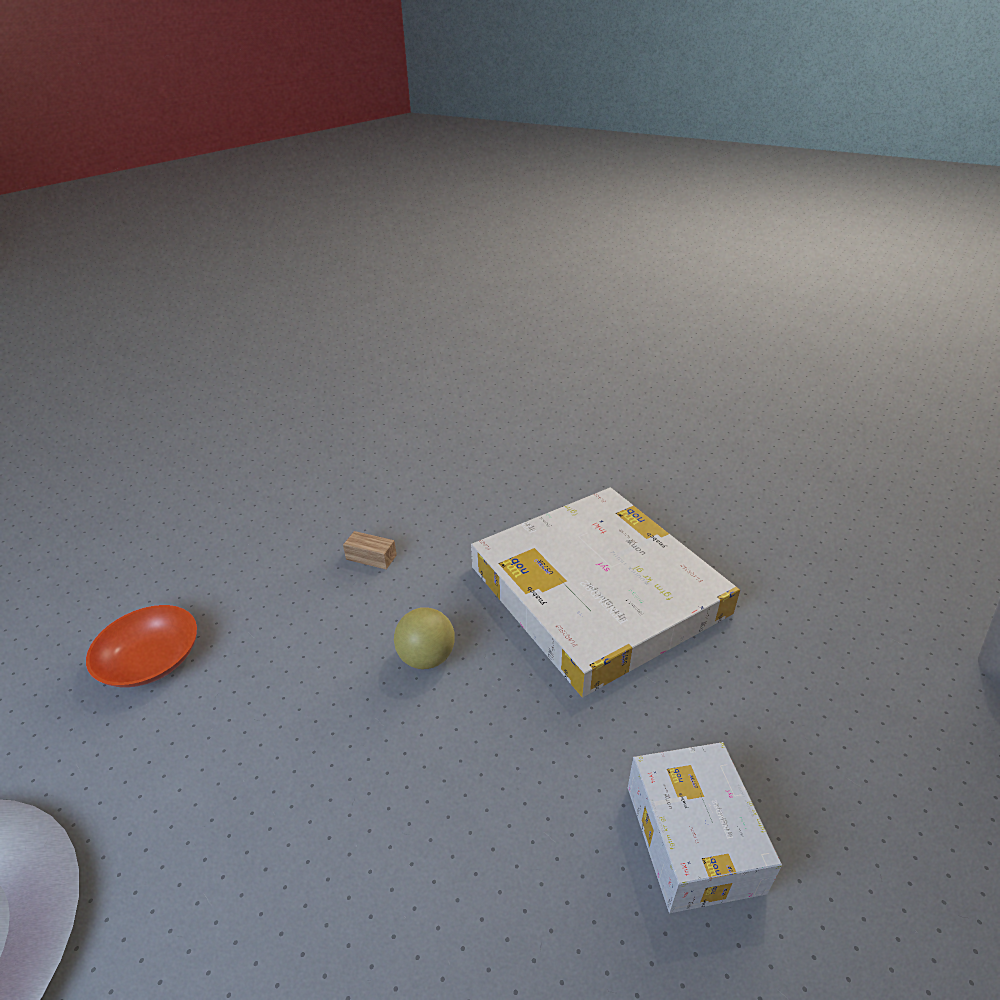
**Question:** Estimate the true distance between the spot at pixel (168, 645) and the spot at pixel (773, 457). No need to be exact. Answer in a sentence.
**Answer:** It's about 78cm.

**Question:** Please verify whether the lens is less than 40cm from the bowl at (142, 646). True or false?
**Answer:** false

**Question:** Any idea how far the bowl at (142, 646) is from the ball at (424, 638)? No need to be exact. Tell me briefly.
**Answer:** Roughly 30cm in a straight line.

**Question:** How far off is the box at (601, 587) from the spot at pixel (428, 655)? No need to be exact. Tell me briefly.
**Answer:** Just about 19cm.

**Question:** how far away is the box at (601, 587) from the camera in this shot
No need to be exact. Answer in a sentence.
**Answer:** The depth is 68cm.

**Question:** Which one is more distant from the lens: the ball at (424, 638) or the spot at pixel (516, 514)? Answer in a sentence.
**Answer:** I'd go with the spot at pixel (516, 514).

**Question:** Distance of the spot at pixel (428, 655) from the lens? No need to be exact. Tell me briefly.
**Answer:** 61cm.

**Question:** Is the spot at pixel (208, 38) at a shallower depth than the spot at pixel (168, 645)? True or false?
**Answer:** false

